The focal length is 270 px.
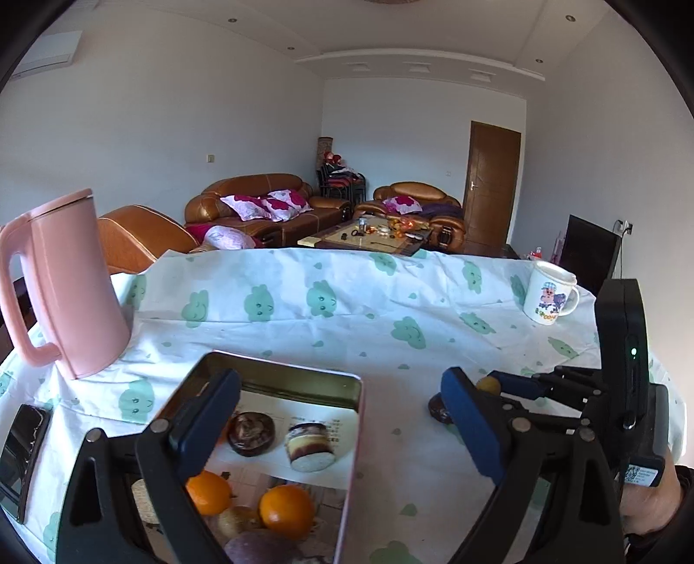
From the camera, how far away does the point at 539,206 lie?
2.725m

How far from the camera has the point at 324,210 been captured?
3306 millimetres

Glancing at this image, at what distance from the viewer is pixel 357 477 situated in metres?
0.172

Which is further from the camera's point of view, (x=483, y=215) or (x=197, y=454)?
(x=483, y=215)

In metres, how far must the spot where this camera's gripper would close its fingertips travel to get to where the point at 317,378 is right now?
0.099

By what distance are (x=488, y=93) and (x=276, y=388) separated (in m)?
4.995

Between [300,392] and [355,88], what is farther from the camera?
[355,88]

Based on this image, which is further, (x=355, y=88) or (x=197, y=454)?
(x=355, y=88)

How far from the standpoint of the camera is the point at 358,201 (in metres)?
4.202

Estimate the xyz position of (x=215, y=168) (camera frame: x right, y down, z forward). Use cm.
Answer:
(-137.6, -141.5, 246.2)

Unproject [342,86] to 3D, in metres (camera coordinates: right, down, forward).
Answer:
(0.043, -3.804, 3.693)

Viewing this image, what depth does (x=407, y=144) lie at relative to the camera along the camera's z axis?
377.9 cm

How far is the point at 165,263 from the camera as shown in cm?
35.7

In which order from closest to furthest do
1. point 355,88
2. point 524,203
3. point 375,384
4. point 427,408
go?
point 427,408, point 375,384, point 524,203, point 355,88

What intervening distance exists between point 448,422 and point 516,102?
5.033m

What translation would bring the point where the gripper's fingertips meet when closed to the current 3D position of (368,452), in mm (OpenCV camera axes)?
(25, 95, 63)

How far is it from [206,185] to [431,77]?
3827mm

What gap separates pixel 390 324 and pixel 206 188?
2825 mm

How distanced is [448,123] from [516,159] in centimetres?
127.5

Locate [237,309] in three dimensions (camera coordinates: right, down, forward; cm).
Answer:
(-14.7, 1.9, 36.3)

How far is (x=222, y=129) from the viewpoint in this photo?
2.342 meters

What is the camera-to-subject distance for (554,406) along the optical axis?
0.212 meters

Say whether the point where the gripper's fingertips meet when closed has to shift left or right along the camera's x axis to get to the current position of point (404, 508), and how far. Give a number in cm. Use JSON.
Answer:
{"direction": "right", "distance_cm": 4.8}

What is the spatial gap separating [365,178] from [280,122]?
1.757 meters

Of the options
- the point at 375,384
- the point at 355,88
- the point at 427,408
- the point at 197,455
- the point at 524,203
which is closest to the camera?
the point at 197,455

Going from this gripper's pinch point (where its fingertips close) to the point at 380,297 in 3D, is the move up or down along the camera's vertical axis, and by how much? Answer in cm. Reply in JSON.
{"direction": "up", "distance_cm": 3.4}

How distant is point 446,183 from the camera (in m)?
3.813
